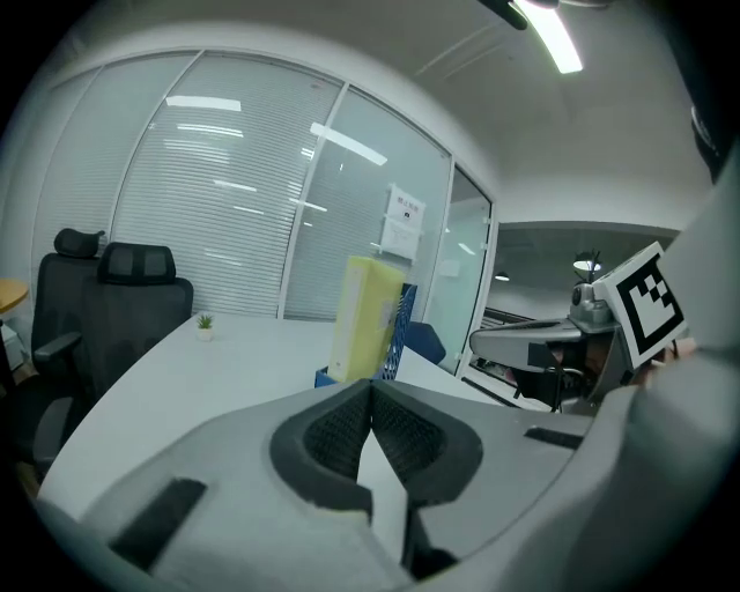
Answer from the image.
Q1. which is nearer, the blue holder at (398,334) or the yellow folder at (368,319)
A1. yellow folder

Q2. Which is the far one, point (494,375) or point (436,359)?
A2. point (494,375)

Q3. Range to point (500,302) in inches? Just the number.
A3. 217.5

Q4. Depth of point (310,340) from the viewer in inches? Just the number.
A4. 27.8

